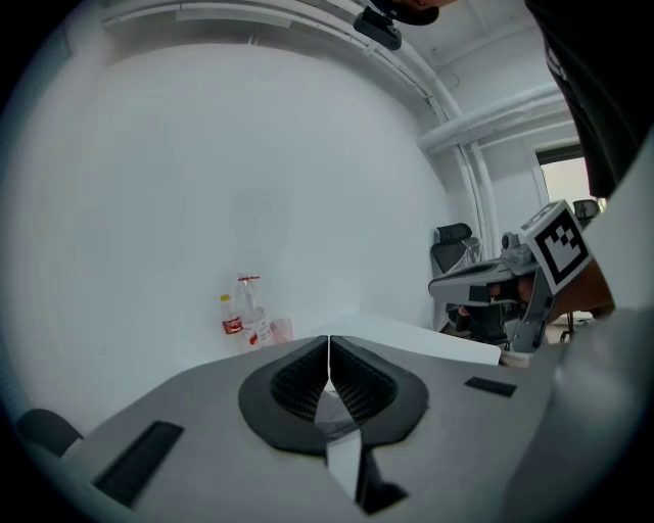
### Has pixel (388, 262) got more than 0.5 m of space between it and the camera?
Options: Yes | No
Yes

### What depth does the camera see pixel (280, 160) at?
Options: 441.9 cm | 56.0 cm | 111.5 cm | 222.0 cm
56.0 cm

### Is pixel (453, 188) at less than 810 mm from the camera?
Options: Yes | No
No

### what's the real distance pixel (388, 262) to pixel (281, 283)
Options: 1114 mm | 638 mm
638 mm

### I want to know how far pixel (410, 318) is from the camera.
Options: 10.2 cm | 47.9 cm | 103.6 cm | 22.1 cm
103.6 cm

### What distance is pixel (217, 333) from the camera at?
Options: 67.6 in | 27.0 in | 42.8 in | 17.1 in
17.1 in

